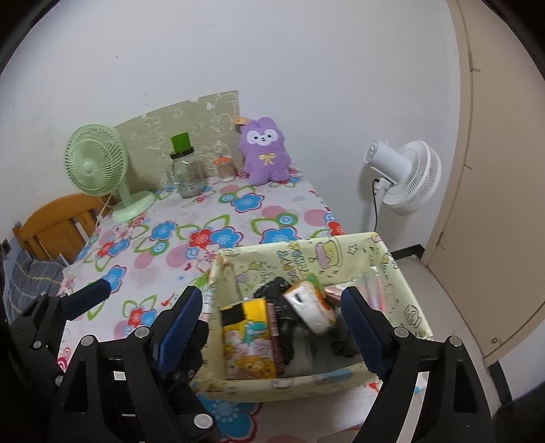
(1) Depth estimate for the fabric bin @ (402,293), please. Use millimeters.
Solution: roughly 166 millimeters
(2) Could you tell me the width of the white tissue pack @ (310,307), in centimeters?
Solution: roughly 2.8 centimeters
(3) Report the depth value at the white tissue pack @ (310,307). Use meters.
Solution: roughly 0.182 meters
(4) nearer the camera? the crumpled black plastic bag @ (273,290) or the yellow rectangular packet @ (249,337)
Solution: the yellow rectangular packet
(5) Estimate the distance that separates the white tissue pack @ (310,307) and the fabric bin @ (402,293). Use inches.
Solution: roughly 3.6 inches
